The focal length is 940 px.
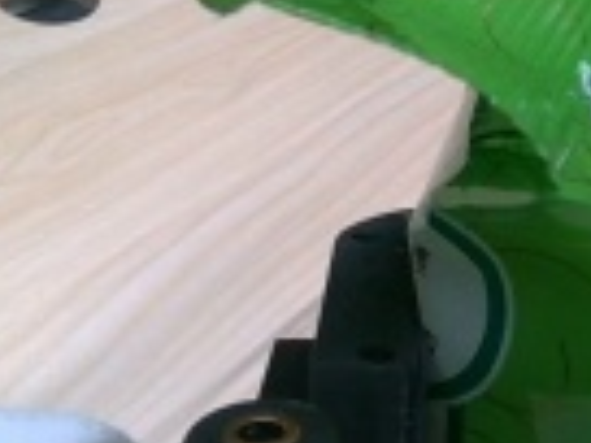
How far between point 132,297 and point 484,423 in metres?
0.293

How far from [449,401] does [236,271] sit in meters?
0.304

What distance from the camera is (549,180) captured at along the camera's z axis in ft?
0.219

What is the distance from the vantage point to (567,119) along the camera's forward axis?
0.067 m

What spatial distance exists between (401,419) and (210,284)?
0.978ft

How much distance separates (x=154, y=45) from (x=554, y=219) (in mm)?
415

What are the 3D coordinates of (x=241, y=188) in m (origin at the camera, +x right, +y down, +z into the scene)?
(-0.021, -0.013, 0.412)

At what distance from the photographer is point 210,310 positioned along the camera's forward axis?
36.4cm

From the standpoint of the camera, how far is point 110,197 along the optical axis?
0.394 metres

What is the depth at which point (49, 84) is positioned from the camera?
0.433m

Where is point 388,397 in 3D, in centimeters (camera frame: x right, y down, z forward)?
(0.8, 1.5, 7.8)

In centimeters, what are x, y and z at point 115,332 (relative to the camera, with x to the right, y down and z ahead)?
(-6.3, 4.0, 35.0)

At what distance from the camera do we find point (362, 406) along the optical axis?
0.079m

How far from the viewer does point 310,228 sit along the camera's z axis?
40.4cm

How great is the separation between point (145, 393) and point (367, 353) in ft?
0.867

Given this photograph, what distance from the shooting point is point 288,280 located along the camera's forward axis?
38.2cm

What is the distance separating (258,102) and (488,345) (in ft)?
1.263

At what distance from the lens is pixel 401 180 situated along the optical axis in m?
0.436
